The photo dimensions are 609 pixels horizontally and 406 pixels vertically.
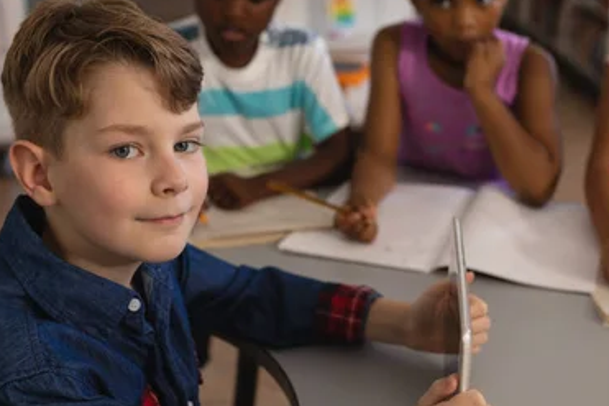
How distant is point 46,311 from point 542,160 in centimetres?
80

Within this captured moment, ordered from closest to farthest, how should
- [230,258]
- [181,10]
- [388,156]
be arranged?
[230,258] → [388,156] → [181,10]

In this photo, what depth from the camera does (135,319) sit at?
79 centimetres

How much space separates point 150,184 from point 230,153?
0.83 m

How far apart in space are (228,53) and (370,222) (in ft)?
1.66

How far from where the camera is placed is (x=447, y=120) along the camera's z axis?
146 cm

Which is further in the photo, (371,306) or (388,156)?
(388,156)

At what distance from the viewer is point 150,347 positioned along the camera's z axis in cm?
81

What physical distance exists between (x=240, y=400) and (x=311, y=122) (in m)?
0.46

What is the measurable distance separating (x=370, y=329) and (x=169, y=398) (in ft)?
0.71

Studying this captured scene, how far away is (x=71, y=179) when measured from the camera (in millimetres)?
713

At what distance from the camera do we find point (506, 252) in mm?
1116

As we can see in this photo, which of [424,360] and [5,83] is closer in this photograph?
[5,83]

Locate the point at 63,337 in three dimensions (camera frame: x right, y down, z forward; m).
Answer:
(-0.19, 0.10, 0.73)

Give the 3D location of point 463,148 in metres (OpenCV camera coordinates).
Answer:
(0.25, -0.08, 1.46)

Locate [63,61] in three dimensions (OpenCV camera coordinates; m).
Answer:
(-0.18, -0.10, 0.70)

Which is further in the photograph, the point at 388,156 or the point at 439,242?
the point at 388,156

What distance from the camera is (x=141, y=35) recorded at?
72 cm

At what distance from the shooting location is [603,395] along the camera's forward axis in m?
0.83

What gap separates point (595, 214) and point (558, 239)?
0.07 m

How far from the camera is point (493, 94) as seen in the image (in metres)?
1.35

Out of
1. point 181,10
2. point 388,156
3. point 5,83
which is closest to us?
point 5,83

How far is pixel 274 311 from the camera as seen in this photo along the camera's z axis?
96 centimetres
